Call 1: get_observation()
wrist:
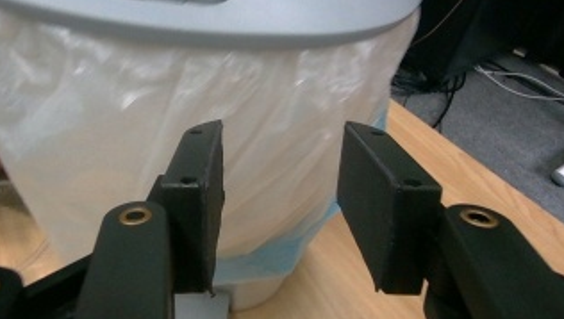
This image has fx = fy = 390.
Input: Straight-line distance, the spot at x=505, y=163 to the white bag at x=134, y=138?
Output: 1.522 m
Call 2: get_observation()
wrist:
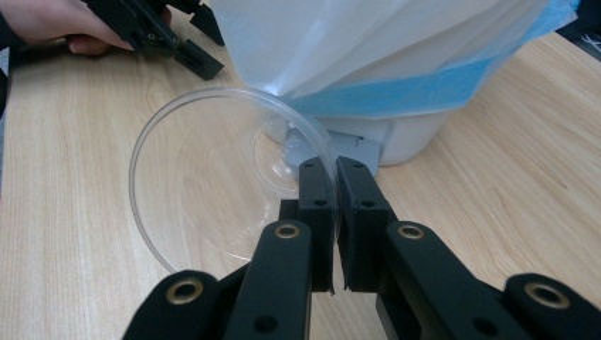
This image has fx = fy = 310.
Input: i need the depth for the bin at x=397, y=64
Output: 0.155 m
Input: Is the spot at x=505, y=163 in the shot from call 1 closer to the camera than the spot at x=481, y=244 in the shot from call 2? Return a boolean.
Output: False
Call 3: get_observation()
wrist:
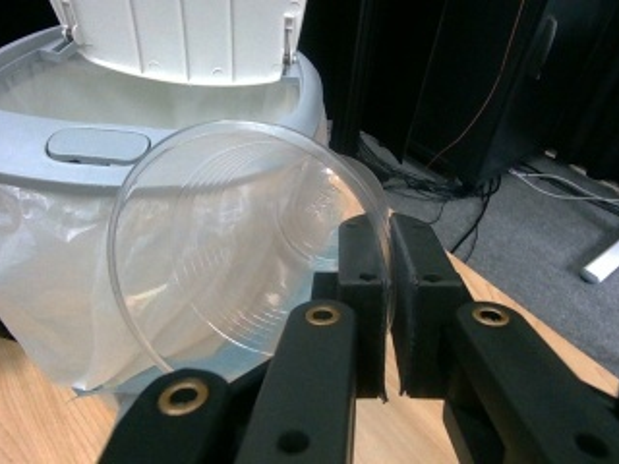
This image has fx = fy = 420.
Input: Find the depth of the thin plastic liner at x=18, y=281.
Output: 0.203 m
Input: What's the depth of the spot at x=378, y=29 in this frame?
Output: 1.369 m
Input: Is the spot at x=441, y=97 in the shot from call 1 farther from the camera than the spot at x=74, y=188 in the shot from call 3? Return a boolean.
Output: True
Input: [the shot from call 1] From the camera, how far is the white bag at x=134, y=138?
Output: 0.127 m
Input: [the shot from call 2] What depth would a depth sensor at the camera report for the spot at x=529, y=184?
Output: 0.255 m
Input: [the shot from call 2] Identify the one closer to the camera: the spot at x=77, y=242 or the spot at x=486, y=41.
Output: The spot at x=486, y=41
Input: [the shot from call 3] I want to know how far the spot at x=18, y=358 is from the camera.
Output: 0.380 m
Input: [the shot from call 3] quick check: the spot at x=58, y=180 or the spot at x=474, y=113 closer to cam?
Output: The spot at x=58, y=180
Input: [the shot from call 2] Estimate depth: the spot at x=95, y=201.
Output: 0.224 m
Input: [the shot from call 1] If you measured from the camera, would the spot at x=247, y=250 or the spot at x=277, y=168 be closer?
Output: The spot at x=277, y=168
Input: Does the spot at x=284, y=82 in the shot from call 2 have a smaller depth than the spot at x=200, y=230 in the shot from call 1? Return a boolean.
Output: False
